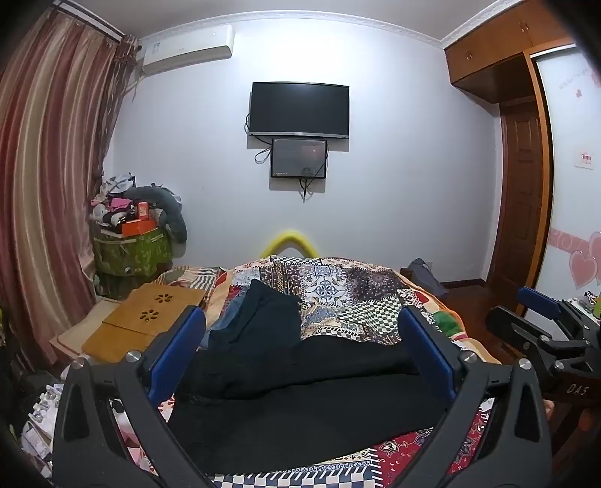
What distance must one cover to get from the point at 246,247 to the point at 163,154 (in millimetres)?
1055

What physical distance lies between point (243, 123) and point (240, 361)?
1610 mm

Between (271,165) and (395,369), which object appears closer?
(395,369)

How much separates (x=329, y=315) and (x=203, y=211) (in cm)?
141.1

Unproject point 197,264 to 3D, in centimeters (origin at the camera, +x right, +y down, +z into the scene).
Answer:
(-88.0, 18.9, 181.2)

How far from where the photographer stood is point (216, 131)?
1540 mm

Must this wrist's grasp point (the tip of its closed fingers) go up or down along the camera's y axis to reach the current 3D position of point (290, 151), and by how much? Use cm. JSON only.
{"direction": "up", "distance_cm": 67.5}

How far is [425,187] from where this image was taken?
1737mm

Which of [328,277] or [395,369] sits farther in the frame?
[328,277]

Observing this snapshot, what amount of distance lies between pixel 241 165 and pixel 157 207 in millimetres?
707

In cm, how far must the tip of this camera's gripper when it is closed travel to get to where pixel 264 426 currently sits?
29.1

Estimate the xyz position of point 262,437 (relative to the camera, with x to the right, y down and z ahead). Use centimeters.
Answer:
(-5.7, 28.7, 24.6)

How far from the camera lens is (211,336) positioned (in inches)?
22.30

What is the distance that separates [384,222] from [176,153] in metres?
1.785

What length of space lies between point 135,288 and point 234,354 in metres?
1.379

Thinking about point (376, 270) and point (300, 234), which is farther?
point (300, 234)

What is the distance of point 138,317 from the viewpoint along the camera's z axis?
2.130ft

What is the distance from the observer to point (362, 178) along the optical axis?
66.85 inches

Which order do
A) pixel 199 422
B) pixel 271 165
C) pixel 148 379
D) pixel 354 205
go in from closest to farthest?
pixel 148 379 < pixel 199 422 < pixel 271 165 < pixel 354 205

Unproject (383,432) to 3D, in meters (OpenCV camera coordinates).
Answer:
(0.121, 0.281, 0.238)

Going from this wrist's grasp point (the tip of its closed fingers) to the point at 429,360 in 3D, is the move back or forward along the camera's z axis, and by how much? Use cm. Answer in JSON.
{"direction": "back", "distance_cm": 4.8}

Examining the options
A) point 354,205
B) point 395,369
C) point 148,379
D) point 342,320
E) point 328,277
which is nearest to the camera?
point 148,379

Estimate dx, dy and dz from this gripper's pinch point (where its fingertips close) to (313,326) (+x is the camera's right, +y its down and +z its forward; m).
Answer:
(0.035, 0.209, 0.505)

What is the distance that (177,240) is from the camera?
167.2cm

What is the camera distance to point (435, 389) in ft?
0.234

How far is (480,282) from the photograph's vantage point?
6.628ft

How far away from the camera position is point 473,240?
1.906 metres
